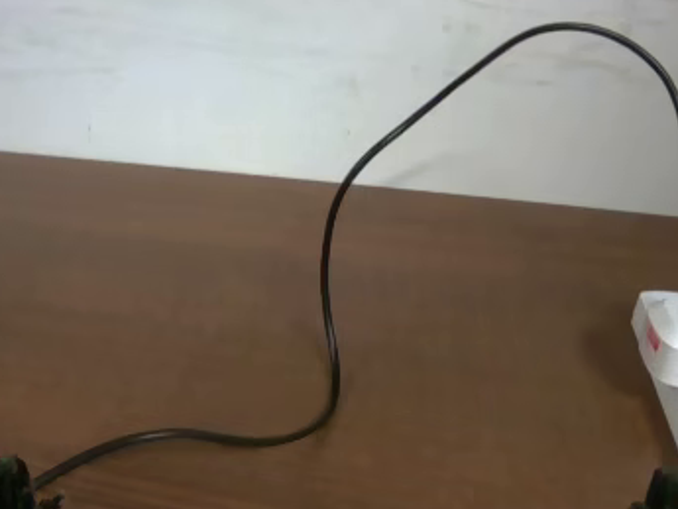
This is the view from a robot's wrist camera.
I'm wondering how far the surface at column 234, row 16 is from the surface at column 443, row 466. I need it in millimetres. Around 431 mm.
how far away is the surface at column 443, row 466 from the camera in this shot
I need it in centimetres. Approximately 32.1 cm.
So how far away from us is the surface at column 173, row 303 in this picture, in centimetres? Approximately 43.8 cm.
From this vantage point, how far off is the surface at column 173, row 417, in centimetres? That's 34.3 cm.
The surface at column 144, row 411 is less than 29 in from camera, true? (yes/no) yes
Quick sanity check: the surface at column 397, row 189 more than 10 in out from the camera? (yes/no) yes
